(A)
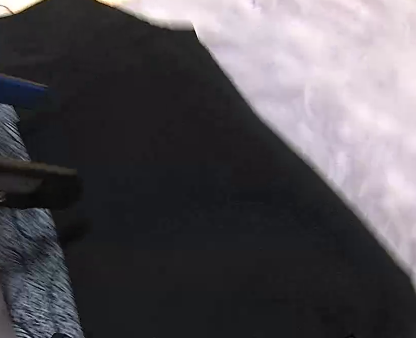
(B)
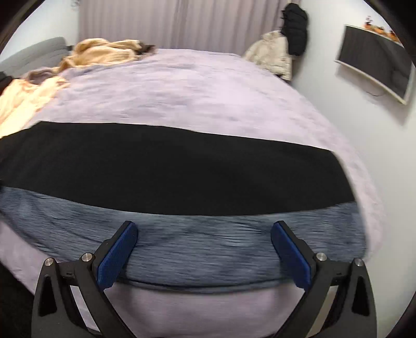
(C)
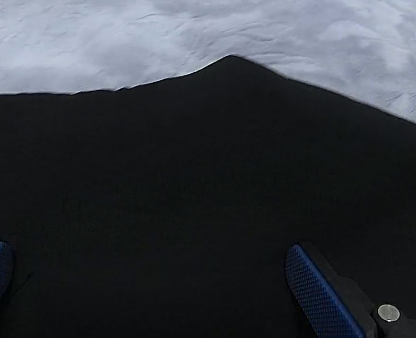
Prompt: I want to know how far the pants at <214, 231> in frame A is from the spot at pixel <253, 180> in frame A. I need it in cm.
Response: 3.6 cm.

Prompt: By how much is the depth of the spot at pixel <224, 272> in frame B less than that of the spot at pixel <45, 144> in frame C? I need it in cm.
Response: 2.5 cm.

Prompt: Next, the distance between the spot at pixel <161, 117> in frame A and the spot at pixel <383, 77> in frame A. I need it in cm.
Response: 20.6 cm.

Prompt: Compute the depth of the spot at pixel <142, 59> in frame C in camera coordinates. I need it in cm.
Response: 16.9 cm.

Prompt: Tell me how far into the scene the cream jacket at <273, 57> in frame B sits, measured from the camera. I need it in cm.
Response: 126.3 cm.

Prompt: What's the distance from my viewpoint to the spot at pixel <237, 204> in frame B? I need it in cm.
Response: 12.5 cm.

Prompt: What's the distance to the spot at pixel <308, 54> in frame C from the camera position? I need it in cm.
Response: 17.2 cm.

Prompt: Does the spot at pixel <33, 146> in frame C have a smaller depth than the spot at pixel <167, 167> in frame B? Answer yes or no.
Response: Yes.

